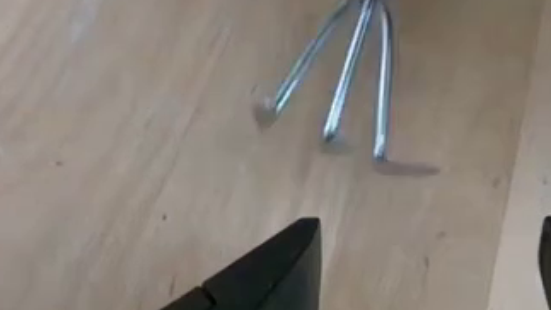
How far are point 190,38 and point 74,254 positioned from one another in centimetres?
6.2

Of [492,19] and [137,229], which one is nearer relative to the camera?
[137,229]

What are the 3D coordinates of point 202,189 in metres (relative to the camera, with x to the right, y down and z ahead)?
(-0.017, 0.009, 0.144)

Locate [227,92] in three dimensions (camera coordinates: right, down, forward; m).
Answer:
(-0.012, -0.017, 0.153)

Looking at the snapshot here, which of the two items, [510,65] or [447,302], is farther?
[510,65]

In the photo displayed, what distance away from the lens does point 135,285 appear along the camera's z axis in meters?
0.136

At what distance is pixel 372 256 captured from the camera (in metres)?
0.147

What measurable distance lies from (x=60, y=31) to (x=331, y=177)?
3.07 inches

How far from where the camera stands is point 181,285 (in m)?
0.138

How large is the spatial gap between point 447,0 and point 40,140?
0.125 meters

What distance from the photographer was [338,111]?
6.18 inches

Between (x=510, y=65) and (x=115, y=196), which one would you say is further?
(x=510, y=65)

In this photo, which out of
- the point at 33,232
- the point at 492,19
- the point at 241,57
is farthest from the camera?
the point at 492,19

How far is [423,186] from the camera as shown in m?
0.155

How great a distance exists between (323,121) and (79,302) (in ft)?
0.243

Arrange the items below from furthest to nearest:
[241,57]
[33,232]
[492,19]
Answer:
[492,19]
[241,57]
[33,232]

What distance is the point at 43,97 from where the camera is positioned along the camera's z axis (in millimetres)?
144

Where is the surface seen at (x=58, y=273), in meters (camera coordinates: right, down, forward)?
(-0.047, 0.026, 0.134)

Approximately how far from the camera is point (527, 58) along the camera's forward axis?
174 mm

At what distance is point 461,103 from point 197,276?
0.092 m

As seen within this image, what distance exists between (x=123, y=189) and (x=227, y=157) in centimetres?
2.6

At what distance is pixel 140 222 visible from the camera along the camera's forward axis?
14.0 centimetres

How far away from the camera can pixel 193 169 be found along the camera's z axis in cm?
14.6
